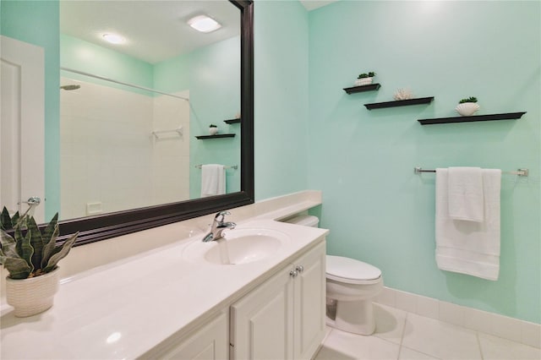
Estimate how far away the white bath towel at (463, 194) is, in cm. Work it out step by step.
Endpoints: (465, 167), (465, 221)
Physical size: about 35.0 cm
Size in pixels = 221 - 167 = 54 px
Focal length: about 250 px
Distance from the camera = focal length * physical size / size in pixels = 250 * 35.0 / 54 = 162.0 cm
